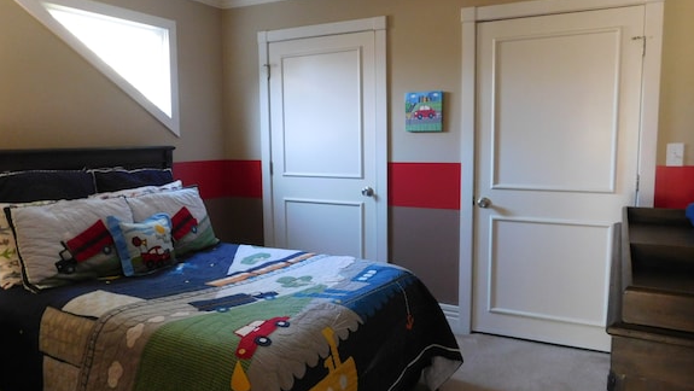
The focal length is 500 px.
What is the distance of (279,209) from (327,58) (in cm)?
122

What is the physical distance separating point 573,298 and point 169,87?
3050 millimetres

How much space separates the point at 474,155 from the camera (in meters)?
3.26

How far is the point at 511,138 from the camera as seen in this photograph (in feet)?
10.4

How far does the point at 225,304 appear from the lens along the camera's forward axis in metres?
1.97

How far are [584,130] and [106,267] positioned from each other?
2723mm

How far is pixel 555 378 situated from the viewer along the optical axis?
276 cm

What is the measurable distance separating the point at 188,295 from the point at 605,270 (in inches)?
94.9

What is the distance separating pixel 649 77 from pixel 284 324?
2424 mm

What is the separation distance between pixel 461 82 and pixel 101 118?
2283 mm

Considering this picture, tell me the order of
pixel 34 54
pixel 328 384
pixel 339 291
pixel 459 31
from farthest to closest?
1. pixel 459 31
2. pixel 34 54
3. pixel 339 291
4. pixel 328 384

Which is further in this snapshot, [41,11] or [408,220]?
[408,220]

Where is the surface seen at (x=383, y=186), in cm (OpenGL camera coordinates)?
(26, 6, -355)

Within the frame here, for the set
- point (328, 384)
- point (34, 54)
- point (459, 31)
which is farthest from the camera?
point (459, 31)

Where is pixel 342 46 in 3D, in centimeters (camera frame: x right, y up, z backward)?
(-4, 107, -356)

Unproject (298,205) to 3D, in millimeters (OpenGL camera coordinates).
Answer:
(-377, -79, -3879)

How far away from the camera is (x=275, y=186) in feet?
12.9

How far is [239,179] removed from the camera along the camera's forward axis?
4.11 meters

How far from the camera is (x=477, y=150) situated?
326 cm

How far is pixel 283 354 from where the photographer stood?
1607 mm

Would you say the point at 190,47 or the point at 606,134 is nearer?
the point at 606,134

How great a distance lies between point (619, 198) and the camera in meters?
2.93

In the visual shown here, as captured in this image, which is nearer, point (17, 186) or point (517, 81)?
point (17, 186)
